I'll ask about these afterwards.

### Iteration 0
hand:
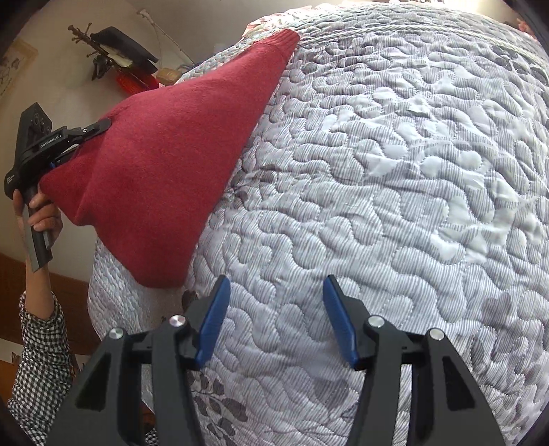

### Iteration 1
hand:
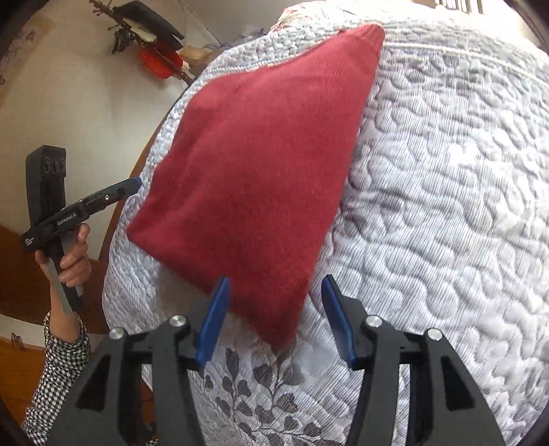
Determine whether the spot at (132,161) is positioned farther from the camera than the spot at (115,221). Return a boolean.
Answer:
true
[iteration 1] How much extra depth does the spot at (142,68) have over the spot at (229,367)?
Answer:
~49in
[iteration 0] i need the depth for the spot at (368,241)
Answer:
~6in
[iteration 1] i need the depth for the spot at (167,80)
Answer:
~67in
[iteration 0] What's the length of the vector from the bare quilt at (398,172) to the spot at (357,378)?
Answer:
~6in
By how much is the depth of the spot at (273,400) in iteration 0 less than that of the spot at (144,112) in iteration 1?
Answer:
60in
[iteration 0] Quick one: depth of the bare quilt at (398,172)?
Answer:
~6in
